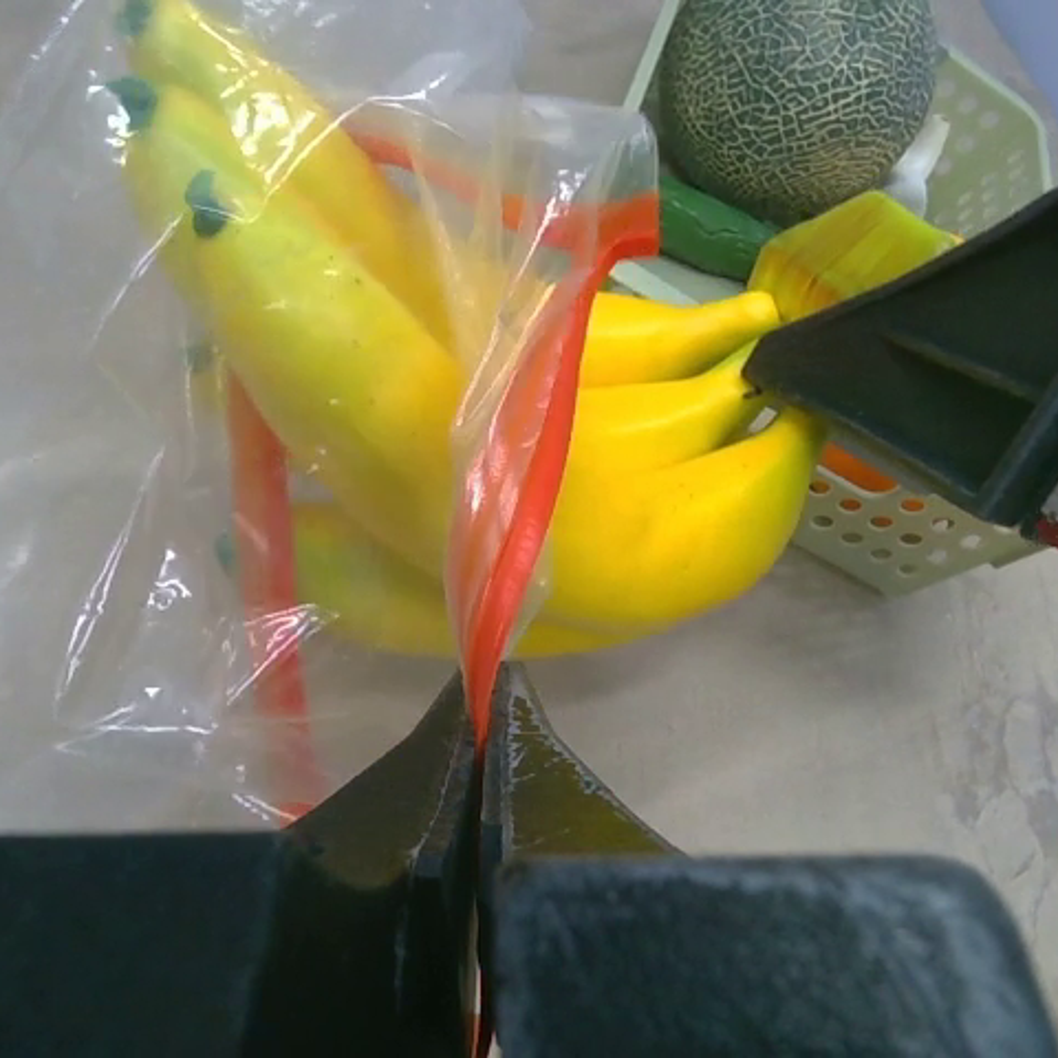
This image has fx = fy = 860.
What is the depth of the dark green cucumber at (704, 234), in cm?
35.4
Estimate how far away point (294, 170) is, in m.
0.15
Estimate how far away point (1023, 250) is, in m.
0.17
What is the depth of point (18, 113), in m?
0.28
